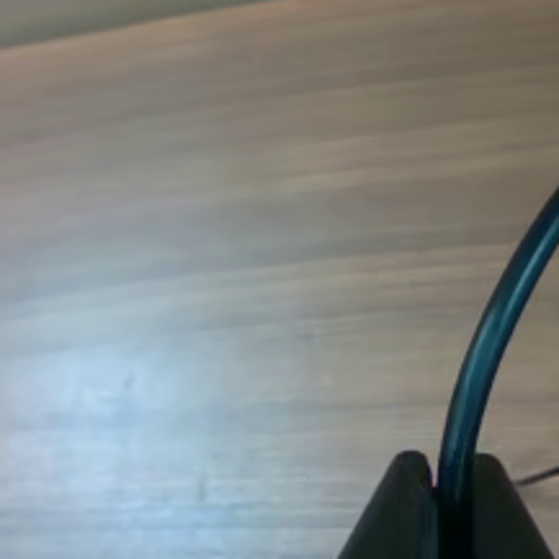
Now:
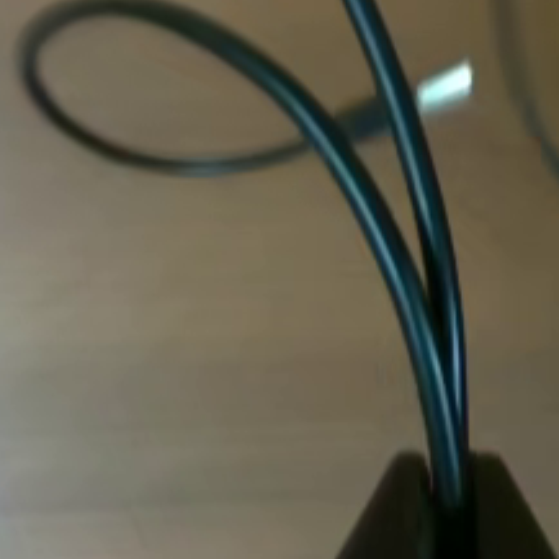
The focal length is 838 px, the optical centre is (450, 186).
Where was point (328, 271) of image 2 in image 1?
out of view
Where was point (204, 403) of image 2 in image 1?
out of view
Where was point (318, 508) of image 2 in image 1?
out of view
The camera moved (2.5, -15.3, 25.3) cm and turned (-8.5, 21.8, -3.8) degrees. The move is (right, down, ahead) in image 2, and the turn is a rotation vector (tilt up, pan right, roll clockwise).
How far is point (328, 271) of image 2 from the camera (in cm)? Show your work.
In image 1: out of view, so can't triangulate
Depth ≈ 30.1 cm
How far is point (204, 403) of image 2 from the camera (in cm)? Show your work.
In image 1: out of view, so can't triangulate
Depth ≈ 28.1 cm
